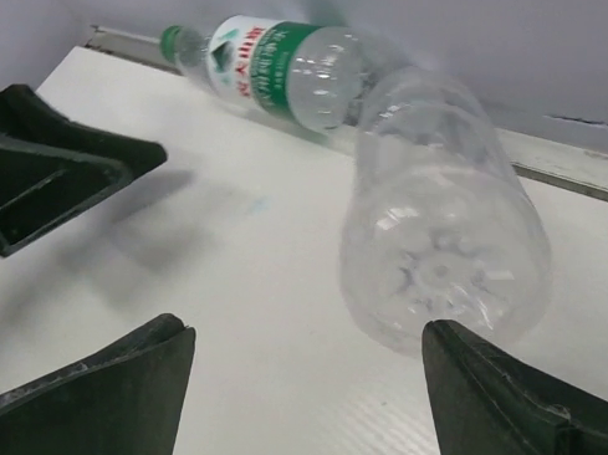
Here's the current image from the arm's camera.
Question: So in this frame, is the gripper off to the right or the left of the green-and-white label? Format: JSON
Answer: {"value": "right"}

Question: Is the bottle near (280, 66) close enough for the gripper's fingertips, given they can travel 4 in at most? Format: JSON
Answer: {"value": false}

